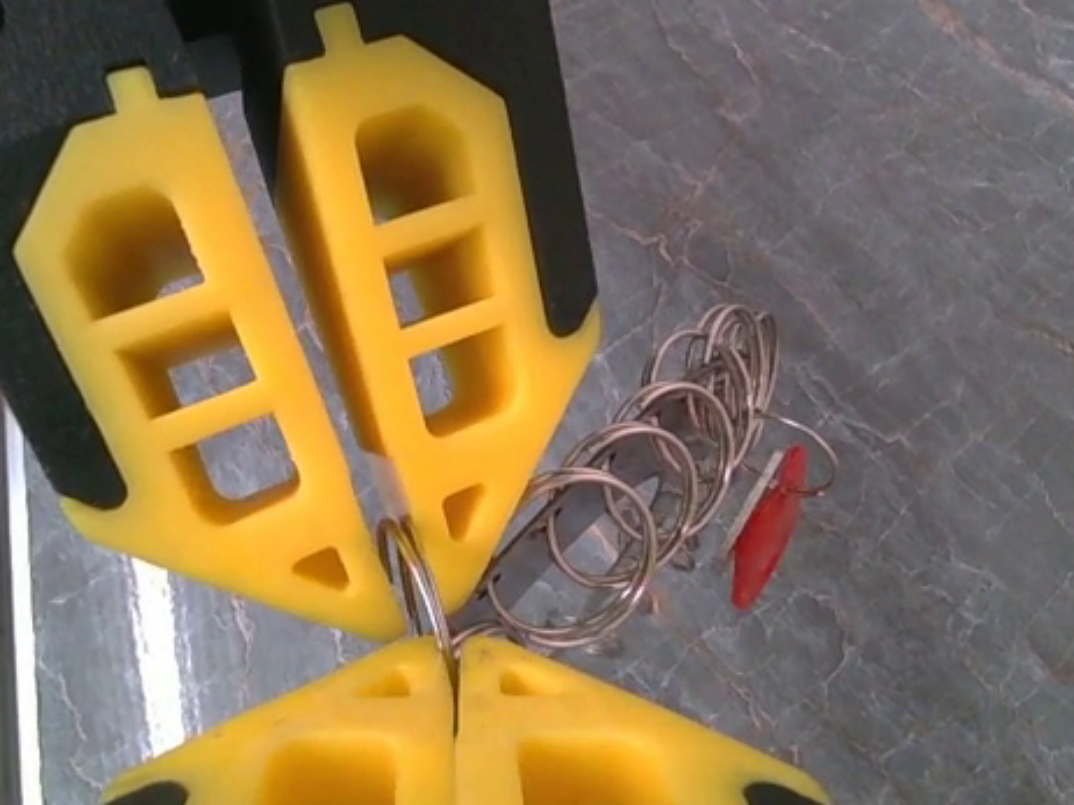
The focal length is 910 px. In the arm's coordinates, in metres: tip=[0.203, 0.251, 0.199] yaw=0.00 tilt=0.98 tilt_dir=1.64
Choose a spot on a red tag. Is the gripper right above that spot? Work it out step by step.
Red tag: at (749, 575)
Spot straight below the gripper: (530, 794)
Error right in the picture ≈ 0.068 m
Error up in the picture ≈ 0.057 m
Picture right, in the arm's axes = (cos(yaw), sin(yaw)) = (cos(0.00), sin(0.00)) = (1.000, 0.000)
Picture up, in the arm's axes = (-sin(yaw), cos(yaw)) = (0.000, 1.000)
Move = error right * picture right + error up * picture up = 0.068 * (1.000, 0.000) + 0.057 * (0.000, 1.000) = (0.068, 0.057) m
Target = tip + move = (0.203, 0.251) + (0.068, 0.057) = (0.271, 0.308) m
Length of the move = sqrt(0.068^2 + 0.057^2) = 0.089 m
Lined up (within 0.02 m)? 0.089 >= 0.02, so no
